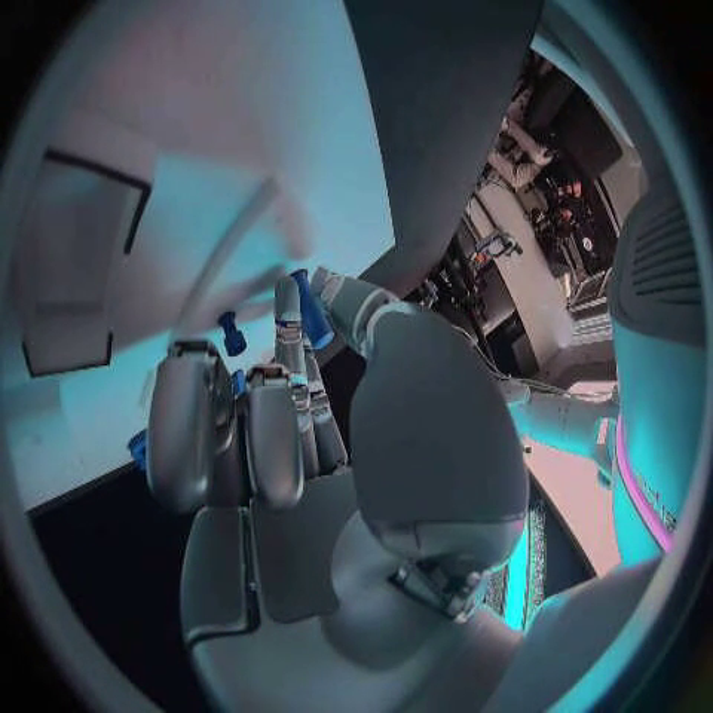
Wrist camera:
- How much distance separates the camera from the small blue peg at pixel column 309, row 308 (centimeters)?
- ~12.9 centimeters
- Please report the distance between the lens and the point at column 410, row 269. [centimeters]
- ~36.9 centimeters
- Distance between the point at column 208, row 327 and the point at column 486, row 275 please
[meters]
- ~1.618 meters
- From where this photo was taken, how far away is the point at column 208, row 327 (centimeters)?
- ~11.0 centimeters
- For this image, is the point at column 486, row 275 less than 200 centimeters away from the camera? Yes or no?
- yes
